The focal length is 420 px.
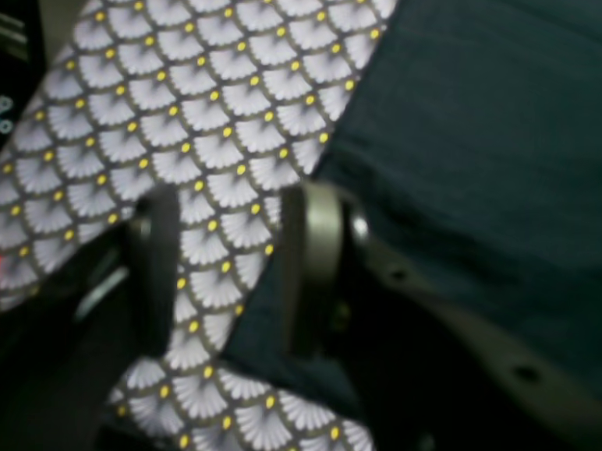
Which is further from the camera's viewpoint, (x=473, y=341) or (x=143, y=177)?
(x=143, y=177)

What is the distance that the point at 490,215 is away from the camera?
0.28 meters

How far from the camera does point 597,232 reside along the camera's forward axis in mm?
278

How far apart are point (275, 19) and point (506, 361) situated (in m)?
0.28

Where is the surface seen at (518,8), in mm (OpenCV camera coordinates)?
(139, -142, 303)

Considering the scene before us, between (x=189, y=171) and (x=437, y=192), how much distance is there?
0.15 m

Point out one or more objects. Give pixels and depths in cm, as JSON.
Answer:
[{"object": "T-shirt", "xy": [546, 146], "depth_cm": 28.6}]

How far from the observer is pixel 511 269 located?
0.27 m

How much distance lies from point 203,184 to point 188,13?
0.12 m

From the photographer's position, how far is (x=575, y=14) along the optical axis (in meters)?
0.31

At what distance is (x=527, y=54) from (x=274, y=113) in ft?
0.54

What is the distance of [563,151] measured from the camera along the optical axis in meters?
0.29

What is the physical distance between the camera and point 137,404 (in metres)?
0.23

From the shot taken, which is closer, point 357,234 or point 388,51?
point 357,234

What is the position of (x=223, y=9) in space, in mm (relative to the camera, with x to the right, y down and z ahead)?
(-54, -147, 287)

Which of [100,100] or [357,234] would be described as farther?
[100,100]

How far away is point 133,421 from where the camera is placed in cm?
22.4

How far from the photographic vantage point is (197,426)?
8.97 inches
